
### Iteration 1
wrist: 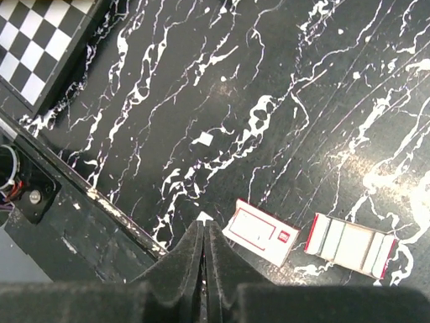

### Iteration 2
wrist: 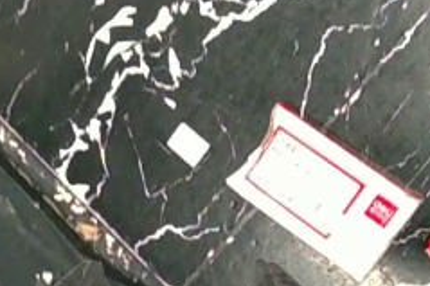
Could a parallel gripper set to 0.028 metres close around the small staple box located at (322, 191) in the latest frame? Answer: No.
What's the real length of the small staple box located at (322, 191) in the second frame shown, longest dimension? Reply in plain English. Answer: close to 0.063 metres
